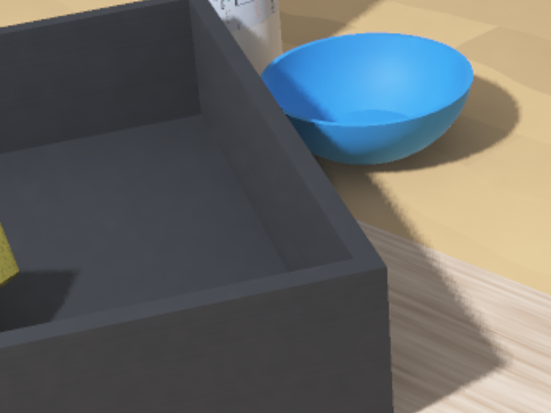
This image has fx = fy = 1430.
How much distance lies between the bowl at (370, 94) and the spot at (297, 332), point to point?
Answer: ~29.4 cm
What's the distance from my viewpoint to the bowl at (370, 94)?
Answer: ~81.5 cm
Depth-wise, the spot at (316, 385) or the spot at (19, 280): which comes first?
Answer: the spot at (316, 385)
